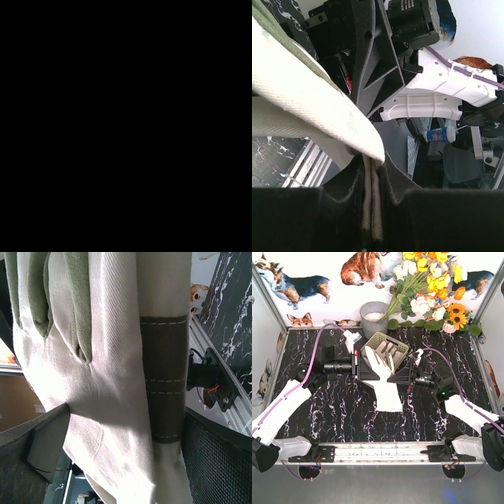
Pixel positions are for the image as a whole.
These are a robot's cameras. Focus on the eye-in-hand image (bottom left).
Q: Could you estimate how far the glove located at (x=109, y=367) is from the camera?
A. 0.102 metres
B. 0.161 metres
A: A
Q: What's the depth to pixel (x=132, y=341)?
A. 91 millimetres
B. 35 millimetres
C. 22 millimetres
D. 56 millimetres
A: A
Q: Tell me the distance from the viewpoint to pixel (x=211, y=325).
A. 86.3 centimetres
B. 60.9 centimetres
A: B
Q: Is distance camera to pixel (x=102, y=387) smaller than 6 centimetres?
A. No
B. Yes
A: A
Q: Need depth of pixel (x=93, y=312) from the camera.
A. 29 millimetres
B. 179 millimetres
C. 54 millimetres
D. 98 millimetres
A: D
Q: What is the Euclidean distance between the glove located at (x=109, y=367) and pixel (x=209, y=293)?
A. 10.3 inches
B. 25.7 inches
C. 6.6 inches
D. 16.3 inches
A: B
